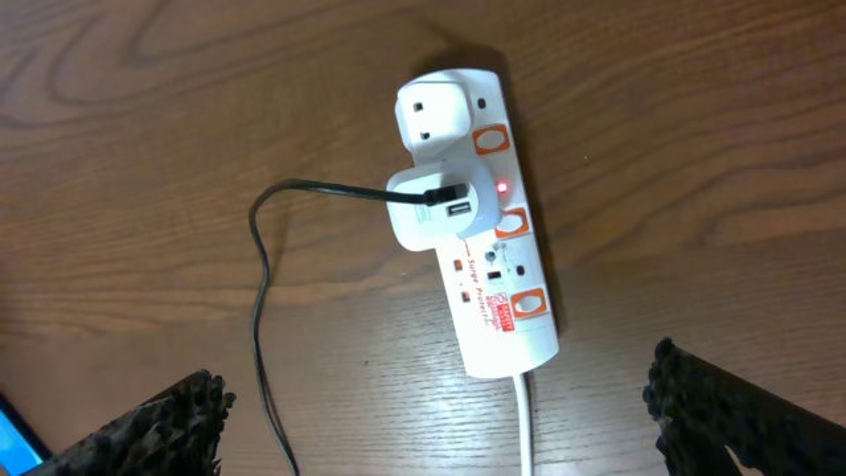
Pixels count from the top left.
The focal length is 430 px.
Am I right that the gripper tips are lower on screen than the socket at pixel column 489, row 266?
yes
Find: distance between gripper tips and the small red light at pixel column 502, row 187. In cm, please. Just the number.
19.6
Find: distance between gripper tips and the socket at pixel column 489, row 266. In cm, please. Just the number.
19.3
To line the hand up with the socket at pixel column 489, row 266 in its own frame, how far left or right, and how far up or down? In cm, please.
right 4.5; down 6.4
